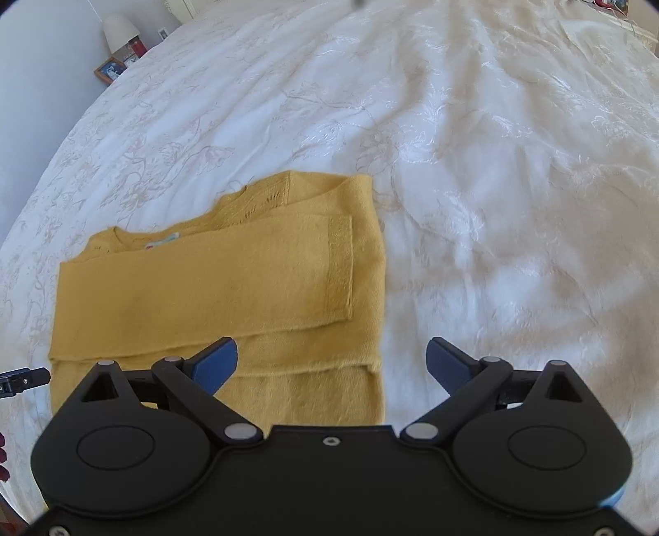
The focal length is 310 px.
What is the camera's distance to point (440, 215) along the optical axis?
215 millimetres

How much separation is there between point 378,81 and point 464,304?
295mm

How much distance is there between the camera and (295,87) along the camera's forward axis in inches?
13.47

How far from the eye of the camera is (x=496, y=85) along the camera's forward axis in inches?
10.54

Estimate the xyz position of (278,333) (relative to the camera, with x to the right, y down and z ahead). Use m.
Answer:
(-0.038, 0.042, 0.203)

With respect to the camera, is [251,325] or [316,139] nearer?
[251,325]

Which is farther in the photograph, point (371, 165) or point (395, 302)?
point (371, 165)

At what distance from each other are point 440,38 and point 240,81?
331mm

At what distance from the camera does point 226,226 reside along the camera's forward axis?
0.260 m

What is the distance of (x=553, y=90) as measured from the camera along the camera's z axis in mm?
239

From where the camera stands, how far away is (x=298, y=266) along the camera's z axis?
221 millimetres

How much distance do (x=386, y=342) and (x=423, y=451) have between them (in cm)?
13.7

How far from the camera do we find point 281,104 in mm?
328

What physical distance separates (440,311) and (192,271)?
201 millimetres

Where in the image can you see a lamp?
[116,31]

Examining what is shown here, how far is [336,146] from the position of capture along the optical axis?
10.85 inches

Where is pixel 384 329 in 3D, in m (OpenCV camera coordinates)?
(0.031, 0.037, 0.190)

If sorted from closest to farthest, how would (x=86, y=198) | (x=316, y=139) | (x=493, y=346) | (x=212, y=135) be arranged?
(x=493, y=346) < (x=316, y=139) < (x=212, y=135) < (x=86, y=198)
